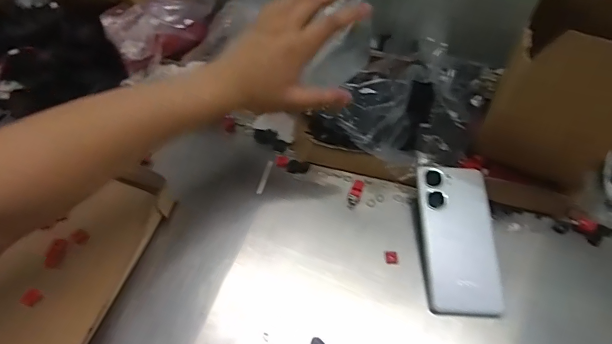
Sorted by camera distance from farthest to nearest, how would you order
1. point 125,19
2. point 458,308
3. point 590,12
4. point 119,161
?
point 125,19 > point 590,12 > point 458,308 > point 119,161

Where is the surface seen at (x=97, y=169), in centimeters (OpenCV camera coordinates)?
(-17.4, -0.2, 33.6)

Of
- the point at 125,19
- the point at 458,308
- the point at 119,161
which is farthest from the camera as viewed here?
the point at 125,19

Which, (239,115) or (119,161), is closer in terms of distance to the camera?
(119,161)

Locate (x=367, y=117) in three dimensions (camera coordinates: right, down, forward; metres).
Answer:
(0.075, -0.068, 0.507)

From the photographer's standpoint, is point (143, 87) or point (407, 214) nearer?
point (143, 87)

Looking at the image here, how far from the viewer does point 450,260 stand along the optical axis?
0.436 meters

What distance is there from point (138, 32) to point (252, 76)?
222 mm

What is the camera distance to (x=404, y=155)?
19.33 inches

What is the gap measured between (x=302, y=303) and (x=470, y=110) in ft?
1.108

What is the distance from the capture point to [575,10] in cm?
46.3

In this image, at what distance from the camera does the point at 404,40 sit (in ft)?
1.779

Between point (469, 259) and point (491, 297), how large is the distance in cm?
4.0

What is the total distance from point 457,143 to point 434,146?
0.155 ft

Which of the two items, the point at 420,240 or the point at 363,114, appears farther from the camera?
the point at 363,114

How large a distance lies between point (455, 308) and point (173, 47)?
0.475 metres

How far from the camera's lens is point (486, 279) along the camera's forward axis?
42.7 centimetres

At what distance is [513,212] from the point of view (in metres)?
0.494

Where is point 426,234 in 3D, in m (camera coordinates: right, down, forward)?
(0.129, 0.067, 0.447)

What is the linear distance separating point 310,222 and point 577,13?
15.01 inches

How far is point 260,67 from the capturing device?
0.412 metres

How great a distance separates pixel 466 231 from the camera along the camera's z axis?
0.446 m

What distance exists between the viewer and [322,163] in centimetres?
51.4
